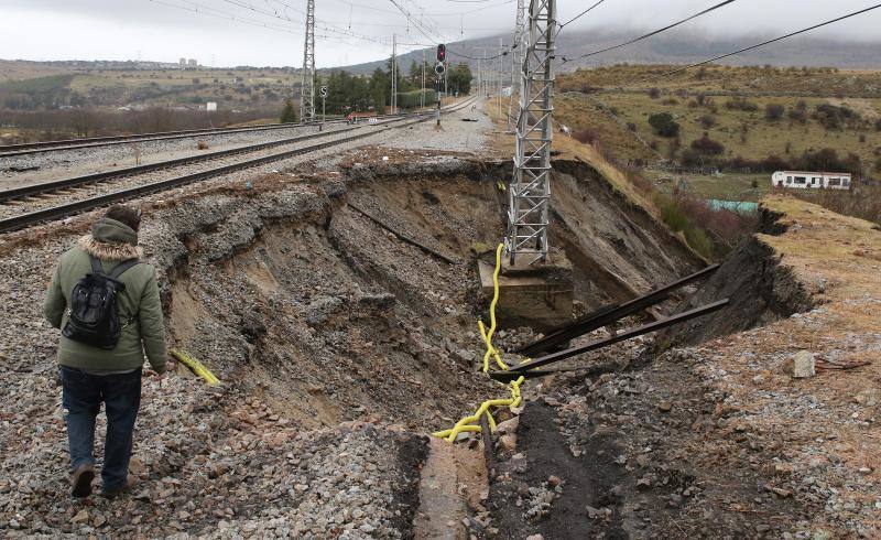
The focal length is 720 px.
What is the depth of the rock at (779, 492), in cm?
533.2
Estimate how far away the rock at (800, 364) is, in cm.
700.8
